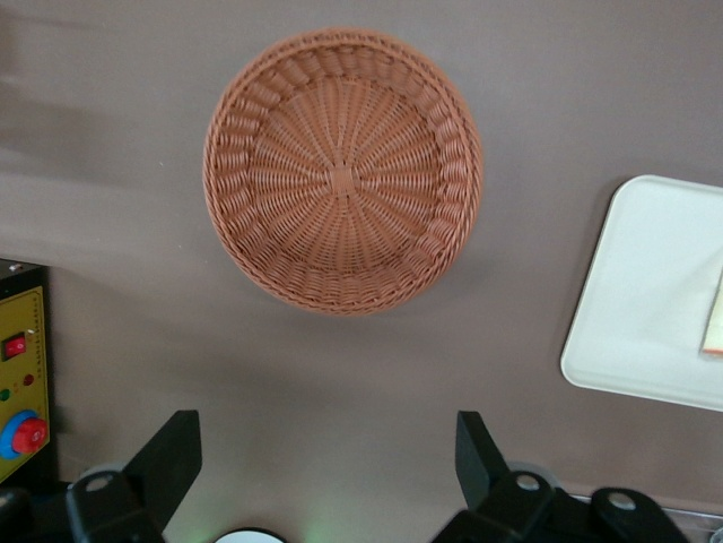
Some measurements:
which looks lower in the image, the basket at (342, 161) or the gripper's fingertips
In the image, the gripper's fingertips appear lower than the basket at (342, 161).
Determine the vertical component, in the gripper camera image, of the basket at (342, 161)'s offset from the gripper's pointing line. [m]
It's 0.126 m up.
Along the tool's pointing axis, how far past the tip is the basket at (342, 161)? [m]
0.358 m more.
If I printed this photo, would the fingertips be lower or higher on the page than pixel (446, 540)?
The fingertips are higher in the photo.
